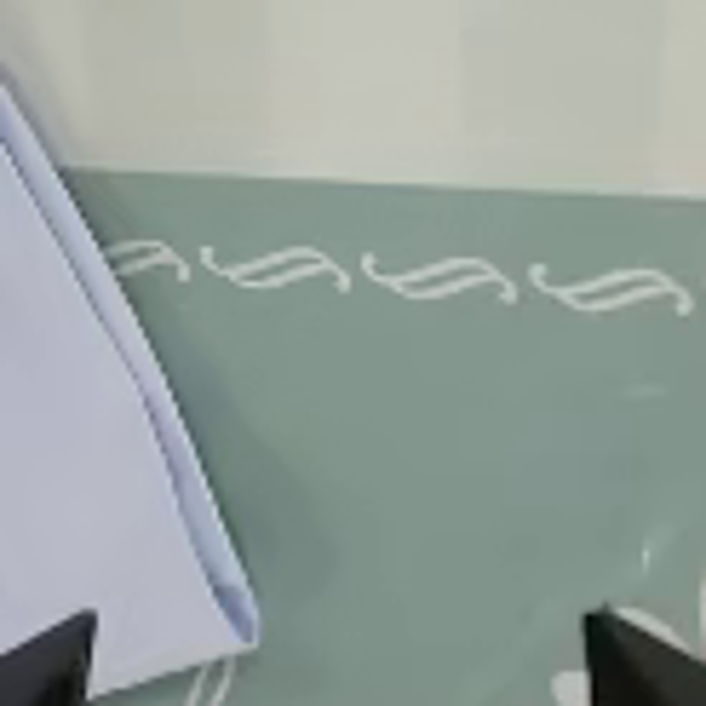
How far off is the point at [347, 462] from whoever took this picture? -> About 11.5in from the camera.
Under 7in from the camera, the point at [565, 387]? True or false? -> False.
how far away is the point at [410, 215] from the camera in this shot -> Close to 11.0in.
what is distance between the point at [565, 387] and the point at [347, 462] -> roughly 2.0in
